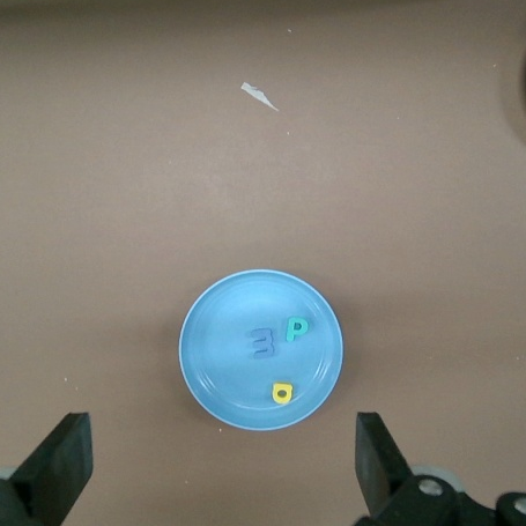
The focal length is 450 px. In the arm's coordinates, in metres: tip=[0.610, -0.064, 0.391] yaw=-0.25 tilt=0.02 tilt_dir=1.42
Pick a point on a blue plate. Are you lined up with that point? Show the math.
Blue plate: pixel (215, 370)
Where the gripper would land: (246, 283)
Offset right in the image ≈ -0.041 m
Offset up in the image ≈ -0.107 m
Image right, in the arm's axes = (cos(yaw), sin(yaw)) = (cos(-0.25), sin(-0.25)) = (0.969, -0.247)
Image up, in the arm's axes = (-sin(yaw), cos(yaw)) = (0.247, 0.969)
Move = offset right × image right + offset up × image up = -0.041 × (0.969, -0.247) + (-0.107) × (0.247, 0.969) = (-0.066, -0.094) m
Goal = tip + move = (0.610, -0.064) + (-0.066, -0.094) = (0.544, -0.158) m
Length of the move = √((-0.066)² + (-0.094)²) = 0.115 m
Lined up (within 0.02 m)? 0.115 ≥ 0.02, so no
